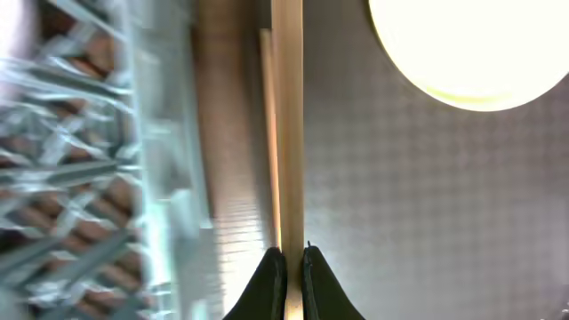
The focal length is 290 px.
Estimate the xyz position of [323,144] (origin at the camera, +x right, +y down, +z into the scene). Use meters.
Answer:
(0.029, -0.013, 0.230)

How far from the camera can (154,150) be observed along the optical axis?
15.4cm

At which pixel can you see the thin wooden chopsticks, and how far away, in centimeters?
(288, 133), 7.7 centimeters

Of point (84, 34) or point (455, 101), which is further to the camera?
point (455, 101)

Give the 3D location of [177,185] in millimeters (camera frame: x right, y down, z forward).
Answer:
(-65, 15, 171)

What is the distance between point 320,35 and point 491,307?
0.282m

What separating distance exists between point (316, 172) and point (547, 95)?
0.686 ft

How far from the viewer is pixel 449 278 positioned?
9.93 inches

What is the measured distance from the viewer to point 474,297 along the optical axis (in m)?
0.256

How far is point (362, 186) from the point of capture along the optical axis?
0.777 feet

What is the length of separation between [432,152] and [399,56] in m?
0.083

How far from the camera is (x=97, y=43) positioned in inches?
8.00

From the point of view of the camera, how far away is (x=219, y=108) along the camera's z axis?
22.2 cm

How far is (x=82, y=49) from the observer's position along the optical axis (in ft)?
0.663

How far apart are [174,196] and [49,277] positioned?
5.70 inches

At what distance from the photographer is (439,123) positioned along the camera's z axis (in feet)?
0.779

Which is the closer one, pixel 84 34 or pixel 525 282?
pixel 84 34
